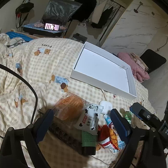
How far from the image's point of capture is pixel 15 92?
0.560 ft

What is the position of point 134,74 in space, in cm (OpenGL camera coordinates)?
(48.3, 10.2, -64.4)

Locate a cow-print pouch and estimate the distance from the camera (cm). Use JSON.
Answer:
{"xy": [90, 118], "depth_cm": 17.5}

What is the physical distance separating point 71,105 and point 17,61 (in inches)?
11.02

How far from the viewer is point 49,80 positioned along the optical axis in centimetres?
24.1

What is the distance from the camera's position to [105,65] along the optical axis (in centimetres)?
34.3

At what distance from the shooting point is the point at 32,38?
0.51 m

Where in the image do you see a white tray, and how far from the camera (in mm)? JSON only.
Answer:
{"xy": [78, 76], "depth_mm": 236}

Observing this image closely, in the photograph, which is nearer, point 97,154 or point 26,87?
point 97,154

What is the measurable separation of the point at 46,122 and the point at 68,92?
0.501 feet

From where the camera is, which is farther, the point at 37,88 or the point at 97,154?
the point at 37,88

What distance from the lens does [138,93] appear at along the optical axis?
13.80 inches

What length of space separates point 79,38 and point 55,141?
159.1 cm

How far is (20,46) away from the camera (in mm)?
286

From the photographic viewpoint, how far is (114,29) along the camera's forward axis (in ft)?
3.15

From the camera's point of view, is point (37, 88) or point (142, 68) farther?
point (142, 68)

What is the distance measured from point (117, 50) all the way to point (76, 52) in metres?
1.14

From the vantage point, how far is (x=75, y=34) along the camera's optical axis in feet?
4.38

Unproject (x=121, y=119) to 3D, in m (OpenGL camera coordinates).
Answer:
(0.045, -0.042, -0.079)
